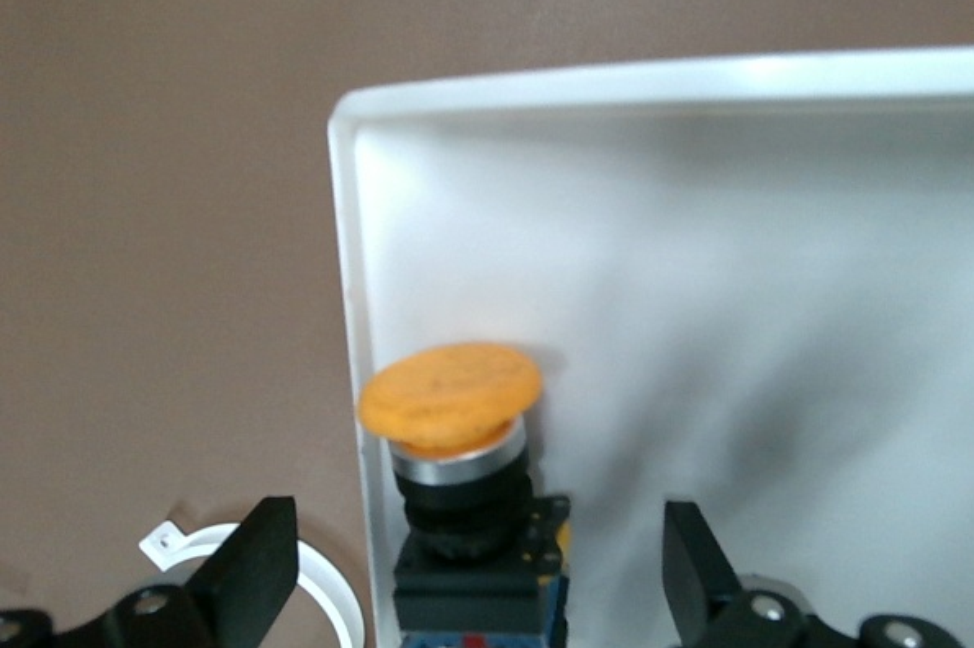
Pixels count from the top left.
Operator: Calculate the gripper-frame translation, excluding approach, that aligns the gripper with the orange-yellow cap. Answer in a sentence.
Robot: Translate 0.3 inches left and 1.6 inches up.
